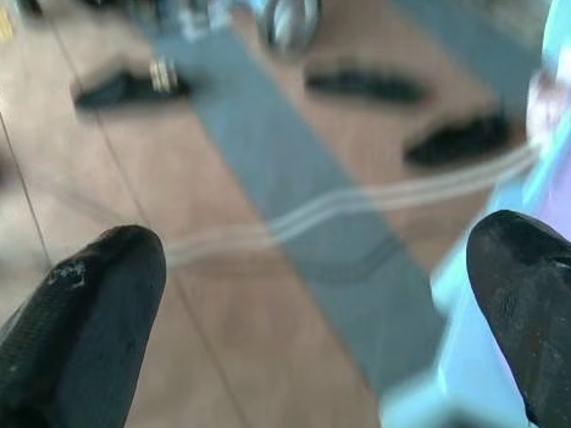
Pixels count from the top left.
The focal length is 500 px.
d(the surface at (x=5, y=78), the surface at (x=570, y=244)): 1.301 m
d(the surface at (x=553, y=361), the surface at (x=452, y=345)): 0.447 m
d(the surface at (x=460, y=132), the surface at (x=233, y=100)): 0.462 m
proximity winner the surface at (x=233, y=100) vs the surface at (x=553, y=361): the surface at (x=553, y=361)
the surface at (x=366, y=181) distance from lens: 0.926 m
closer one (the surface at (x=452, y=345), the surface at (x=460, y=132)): the surface at (x=452, y=345)
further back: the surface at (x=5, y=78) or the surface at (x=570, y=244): the surface at (x=5, y=78)
